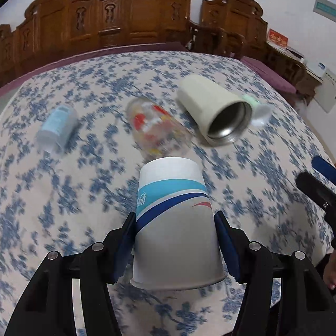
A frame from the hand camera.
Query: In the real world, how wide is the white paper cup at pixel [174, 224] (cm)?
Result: 5.1cm
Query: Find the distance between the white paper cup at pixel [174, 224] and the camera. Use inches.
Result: 3.5in
